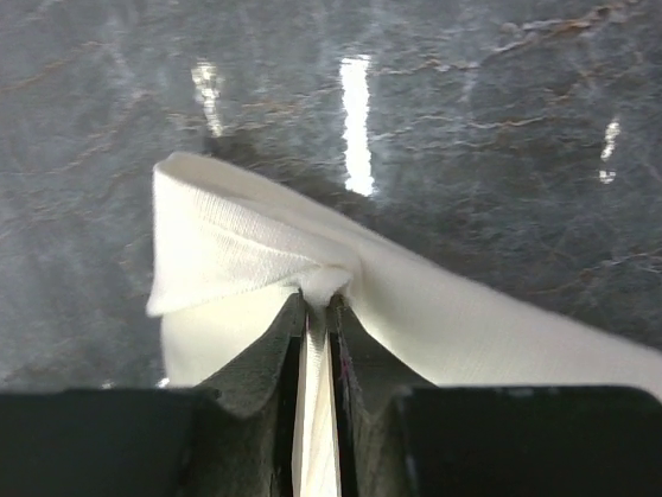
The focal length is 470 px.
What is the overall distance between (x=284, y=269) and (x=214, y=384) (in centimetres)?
8.5

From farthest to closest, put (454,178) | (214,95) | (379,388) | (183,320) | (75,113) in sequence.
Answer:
(183,320), (75,113), (214,95), (454,178), (379,388)

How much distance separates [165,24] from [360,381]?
0.13m

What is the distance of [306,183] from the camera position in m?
0.15

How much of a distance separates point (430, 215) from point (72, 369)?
235mm

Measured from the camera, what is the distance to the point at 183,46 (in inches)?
5.77

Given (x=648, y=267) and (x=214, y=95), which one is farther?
(x=214, y=95)

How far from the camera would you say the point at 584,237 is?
122 mm

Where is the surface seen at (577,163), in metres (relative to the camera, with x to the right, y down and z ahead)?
(0.061, -0.021, 0.115)

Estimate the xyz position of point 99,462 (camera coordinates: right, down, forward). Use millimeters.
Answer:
(-16, 15, 32)

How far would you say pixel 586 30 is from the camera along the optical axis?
0.10 metres

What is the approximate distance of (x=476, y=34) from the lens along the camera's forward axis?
4.42 inches

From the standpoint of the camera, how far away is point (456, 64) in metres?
0.12

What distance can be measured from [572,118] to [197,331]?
0.16 m

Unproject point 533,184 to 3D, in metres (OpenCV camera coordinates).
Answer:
(0.053, -0.017, 0.122)

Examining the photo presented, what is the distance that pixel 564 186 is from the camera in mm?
119

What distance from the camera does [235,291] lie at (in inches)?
7.10

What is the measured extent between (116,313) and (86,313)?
0.03 m

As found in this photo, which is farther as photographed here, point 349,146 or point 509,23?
point 349,146

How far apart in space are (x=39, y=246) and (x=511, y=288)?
8.64 inches

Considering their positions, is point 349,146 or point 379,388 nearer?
point 379,388

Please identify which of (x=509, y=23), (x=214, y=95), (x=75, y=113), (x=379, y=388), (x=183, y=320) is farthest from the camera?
(x=183, y=320)

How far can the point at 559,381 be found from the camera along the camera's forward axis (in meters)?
0.14
